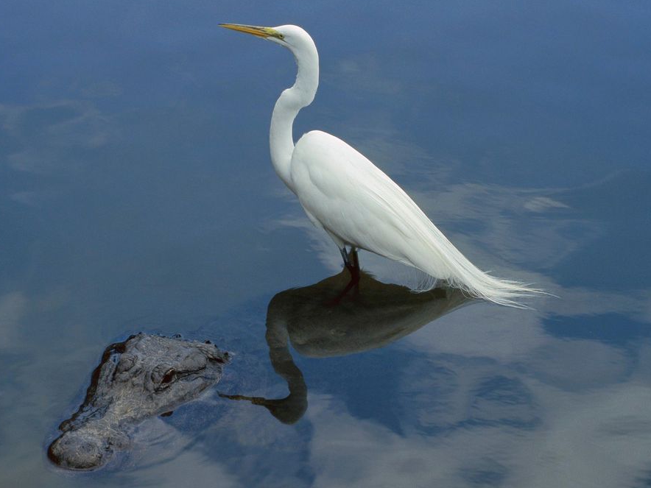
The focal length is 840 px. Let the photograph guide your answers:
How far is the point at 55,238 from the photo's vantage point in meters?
5.49

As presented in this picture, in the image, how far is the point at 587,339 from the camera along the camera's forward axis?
4.70 meters

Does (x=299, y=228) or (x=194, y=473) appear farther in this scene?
(x=299, y=228)

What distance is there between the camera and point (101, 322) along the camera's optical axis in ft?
15.8

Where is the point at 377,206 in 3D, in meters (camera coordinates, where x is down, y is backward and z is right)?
(-0.22, -4.96, 0.31)

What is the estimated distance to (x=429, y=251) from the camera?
4914mm

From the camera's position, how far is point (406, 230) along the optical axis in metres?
4.92

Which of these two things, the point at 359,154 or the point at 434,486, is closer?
the point at 434,486

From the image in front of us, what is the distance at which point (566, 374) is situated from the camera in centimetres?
448

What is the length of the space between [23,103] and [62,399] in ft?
11.3

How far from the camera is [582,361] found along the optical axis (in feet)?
14.9

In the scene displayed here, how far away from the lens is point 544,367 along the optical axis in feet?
14.9

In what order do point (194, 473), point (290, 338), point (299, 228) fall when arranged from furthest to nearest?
1. point (299, 228)
2. point (290, 338)
3. point (194, 473)

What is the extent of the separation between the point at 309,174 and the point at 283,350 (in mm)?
1113

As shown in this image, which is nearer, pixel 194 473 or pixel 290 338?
pixel 194 473

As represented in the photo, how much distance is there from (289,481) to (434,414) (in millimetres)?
877

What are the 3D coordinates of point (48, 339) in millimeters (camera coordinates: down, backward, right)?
(536, -4712, -1552)

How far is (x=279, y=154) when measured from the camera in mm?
5355

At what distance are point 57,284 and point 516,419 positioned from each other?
282cm

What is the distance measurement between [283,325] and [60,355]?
48.6 inches

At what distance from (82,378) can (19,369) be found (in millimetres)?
381

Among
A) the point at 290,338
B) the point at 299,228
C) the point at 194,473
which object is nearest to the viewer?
the point at 194,473

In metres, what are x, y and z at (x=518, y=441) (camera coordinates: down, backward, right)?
(0.97, -4.08, 0.94)
